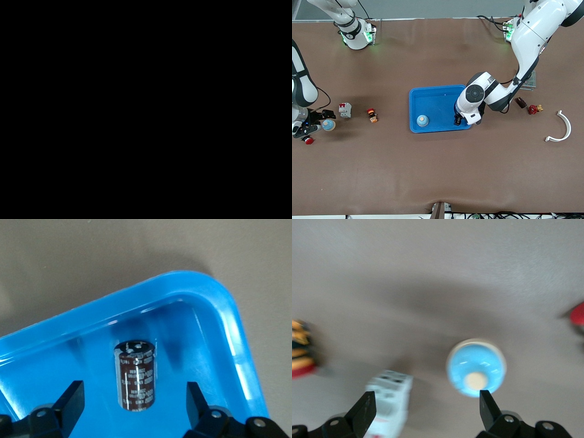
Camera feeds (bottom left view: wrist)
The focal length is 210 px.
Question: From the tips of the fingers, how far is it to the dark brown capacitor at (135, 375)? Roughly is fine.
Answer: Approx. 0.03 m.

